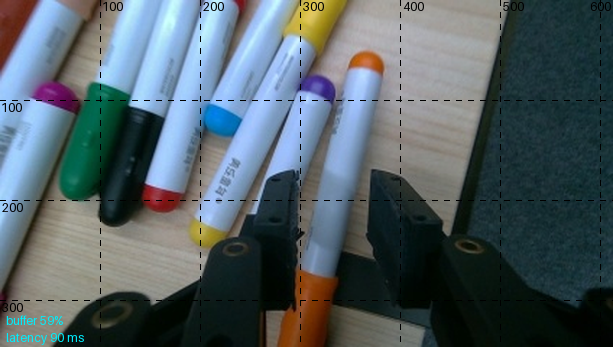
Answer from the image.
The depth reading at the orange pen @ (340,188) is 12 cm.
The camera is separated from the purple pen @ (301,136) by 12 cm.
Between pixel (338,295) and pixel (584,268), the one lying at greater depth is pixel (584,268).
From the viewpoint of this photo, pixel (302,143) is 12 cm away.
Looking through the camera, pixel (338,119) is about 13 cm away.
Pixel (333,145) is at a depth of 13 cm.
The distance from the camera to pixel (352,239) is 13 cm.
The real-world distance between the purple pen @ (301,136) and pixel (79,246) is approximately 11 cm.
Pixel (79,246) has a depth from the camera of 14 cm.
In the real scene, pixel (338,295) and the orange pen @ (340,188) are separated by 4 cm, point to point.
